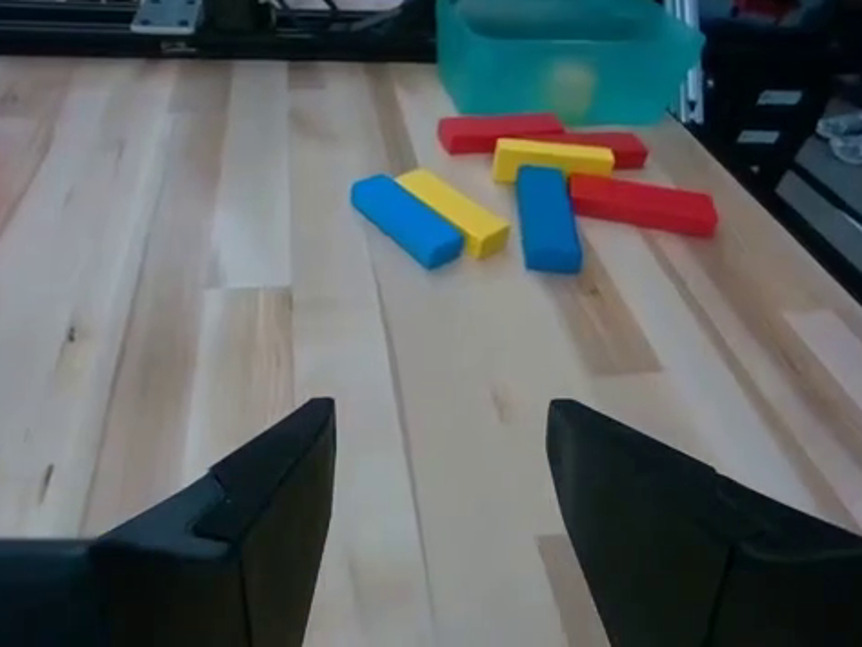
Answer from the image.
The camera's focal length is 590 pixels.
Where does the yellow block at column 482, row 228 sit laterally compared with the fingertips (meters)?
Right by 0.040 m
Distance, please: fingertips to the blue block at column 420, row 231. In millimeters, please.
230 mm
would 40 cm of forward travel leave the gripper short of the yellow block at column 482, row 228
Nope
